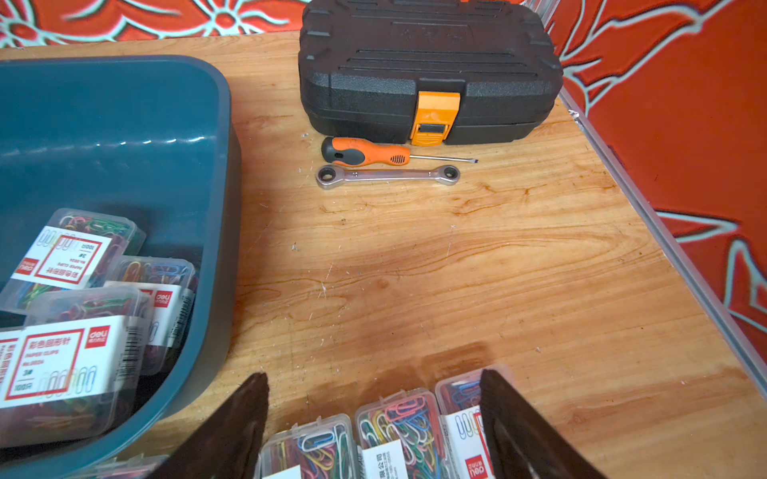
<question>For alignment with the screwdriver at (364, 150), how should the TCP move across and up or down in its own frame? Tell me briefly.</question>
<answer>Adjust 1.2 cm left and 4.1 cm up.</answer>
<question>How far should the end effector advance along its axis to be level with the storage box at (124, 124)? Tell me briefly.</question>
<answer>18.7 cm.</answer>
<question>how much do we shift the wrist sideways to center the fingers on the wrench at (388, 174)
Tell me briefly.</question>
<answer>About 1.0 cm right.</answer>
<question>What translation, sideways and vertical only, points the jaws at the orange latch at (437, 107)? Tell me briefly.</question>
<answer>Approximately 5.2 cm right and 7.5 cm up.</answer>
<question>If the gripper were to line up with the storage box at (124, 124), would it shift left or right? Tell me briefly.</question>
<answer>Confirmed: left.</answer>
